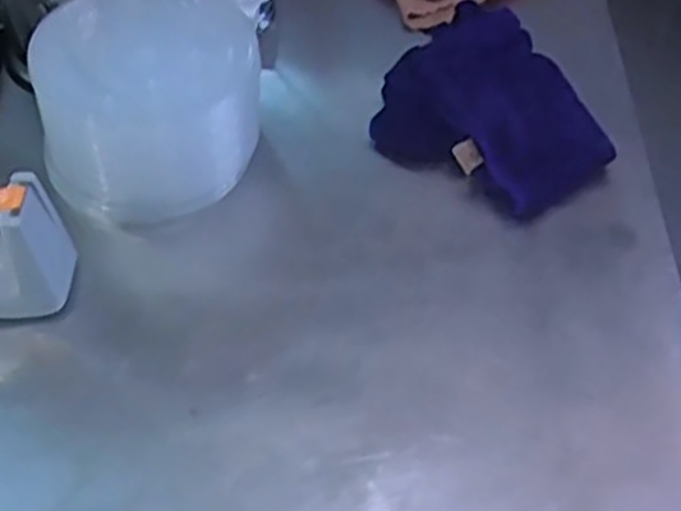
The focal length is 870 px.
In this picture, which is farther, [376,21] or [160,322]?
[376,21]

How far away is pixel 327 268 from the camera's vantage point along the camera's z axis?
647 millimetres

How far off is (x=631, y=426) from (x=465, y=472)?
0.392ft

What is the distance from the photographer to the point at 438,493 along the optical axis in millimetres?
556

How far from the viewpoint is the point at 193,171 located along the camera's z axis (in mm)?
689

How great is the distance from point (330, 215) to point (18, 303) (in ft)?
0.76

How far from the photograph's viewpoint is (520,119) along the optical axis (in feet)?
2.26

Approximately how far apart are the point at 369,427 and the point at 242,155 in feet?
0.83

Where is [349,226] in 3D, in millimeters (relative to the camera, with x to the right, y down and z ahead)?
(7, -22, 656)

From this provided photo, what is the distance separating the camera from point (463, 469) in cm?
56.6

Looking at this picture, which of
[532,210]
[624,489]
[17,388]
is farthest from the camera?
[532,210]

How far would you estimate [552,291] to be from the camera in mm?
629

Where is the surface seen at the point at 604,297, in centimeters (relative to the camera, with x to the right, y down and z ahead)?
(19.3, 3.0, 62.6)

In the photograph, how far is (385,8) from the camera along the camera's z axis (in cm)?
85.0

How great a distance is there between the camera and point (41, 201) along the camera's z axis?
0.59m

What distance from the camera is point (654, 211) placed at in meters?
0.67

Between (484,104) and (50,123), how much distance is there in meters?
0.34

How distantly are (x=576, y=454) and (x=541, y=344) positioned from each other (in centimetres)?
8.1

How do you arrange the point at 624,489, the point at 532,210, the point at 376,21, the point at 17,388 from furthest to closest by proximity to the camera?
the point at 376,21 → the point at 532,210 → the point at 17,388 → the point at 624,489

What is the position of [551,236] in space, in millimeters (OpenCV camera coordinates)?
(160, -14, 650)

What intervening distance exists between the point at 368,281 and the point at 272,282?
0.239 feet

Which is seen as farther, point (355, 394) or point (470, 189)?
point (470, 189)

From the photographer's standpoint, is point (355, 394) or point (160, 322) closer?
point (355, 394)
